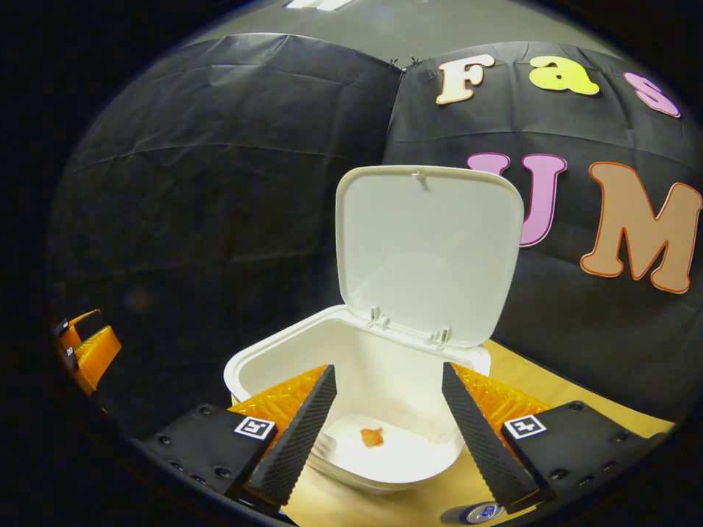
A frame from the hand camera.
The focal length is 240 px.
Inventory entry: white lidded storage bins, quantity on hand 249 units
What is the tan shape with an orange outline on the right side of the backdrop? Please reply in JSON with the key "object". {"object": "letter M"}
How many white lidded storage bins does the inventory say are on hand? 249 units
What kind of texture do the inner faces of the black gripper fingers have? Ridged, with fine parallel grooves
between the black cloth wall @ <218, 219> and the light wooden table @ <548, 380> which is further from camera The black cloth wall.
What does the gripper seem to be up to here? It seems to be reaching toward an open white container with a small orange item inside.
